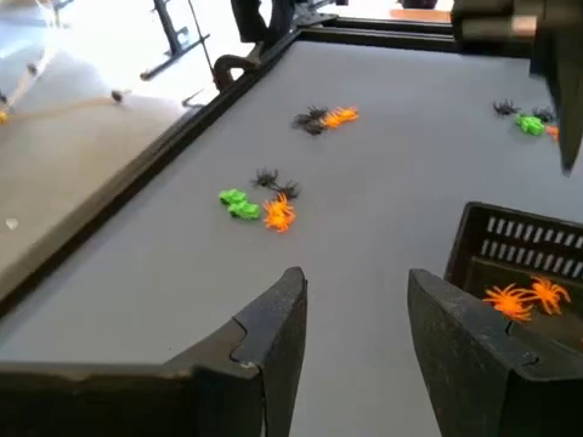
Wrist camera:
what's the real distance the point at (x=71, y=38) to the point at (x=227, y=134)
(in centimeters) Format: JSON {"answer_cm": 386}
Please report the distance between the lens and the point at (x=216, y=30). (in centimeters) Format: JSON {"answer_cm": 318}
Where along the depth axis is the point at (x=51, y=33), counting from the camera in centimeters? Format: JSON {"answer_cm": 374}
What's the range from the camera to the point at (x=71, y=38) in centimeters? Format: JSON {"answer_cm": 357}
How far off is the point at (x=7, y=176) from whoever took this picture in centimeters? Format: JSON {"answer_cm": 219}
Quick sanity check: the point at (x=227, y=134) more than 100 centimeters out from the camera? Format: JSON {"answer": false}
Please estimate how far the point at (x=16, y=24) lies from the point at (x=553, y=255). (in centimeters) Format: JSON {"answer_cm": 507}
